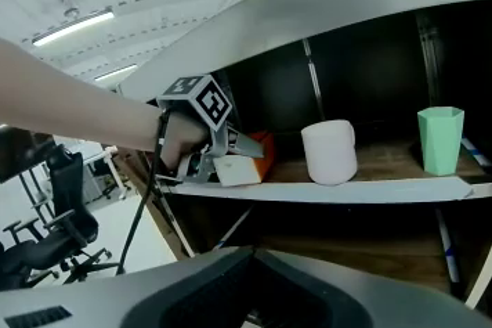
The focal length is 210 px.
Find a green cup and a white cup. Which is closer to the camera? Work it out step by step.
Green cup: pixel (441, 139), depth ≈ 24.1 cm
White cup: pixel (328, 151), depth ≈ 31.8 cm
Depths: 24.1 < 31.8
Closer: green cup
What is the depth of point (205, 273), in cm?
8.0
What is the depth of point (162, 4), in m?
2.775
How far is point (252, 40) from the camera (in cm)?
26.2
